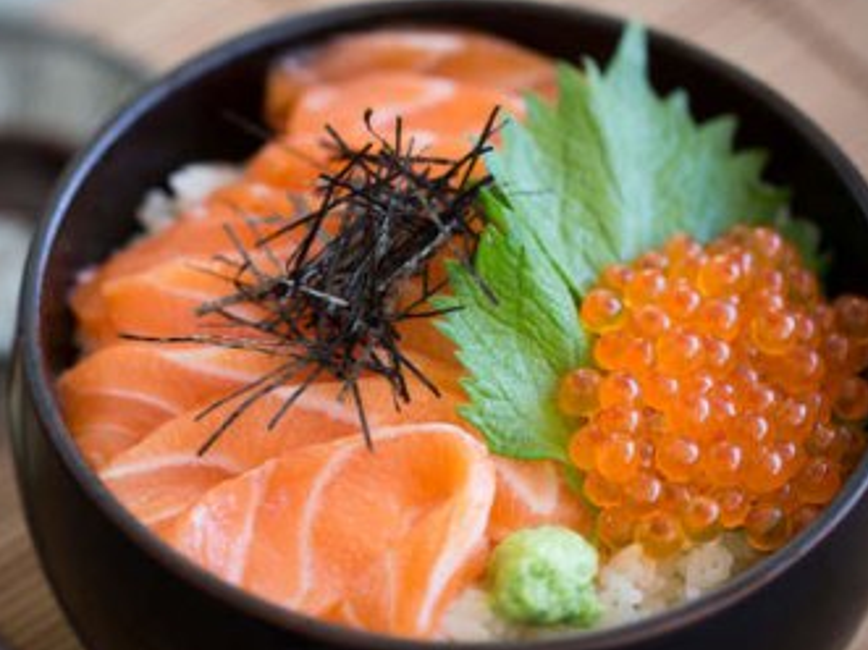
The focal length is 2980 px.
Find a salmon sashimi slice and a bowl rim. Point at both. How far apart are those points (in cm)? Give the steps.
Salmon sashimi slice: pixel (250, 441), depth ≈ 45.2 cm
Bowl rim: pixel (462, 648), depth ≈ 41.3 cm
Gap across the image ≈ 4.1 cm
Depth gap = 45.2 - 41.3 = 3.9 cm
Distance = √(gap across the image² + depth gap²) = √(4.1² + 3.9²) = 5.7 cm
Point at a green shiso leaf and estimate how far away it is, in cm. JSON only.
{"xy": [583, 229], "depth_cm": 47.0}
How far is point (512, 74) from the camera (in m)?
0.501
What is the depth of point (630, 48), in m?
0.483
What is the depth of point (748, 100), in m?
0.483
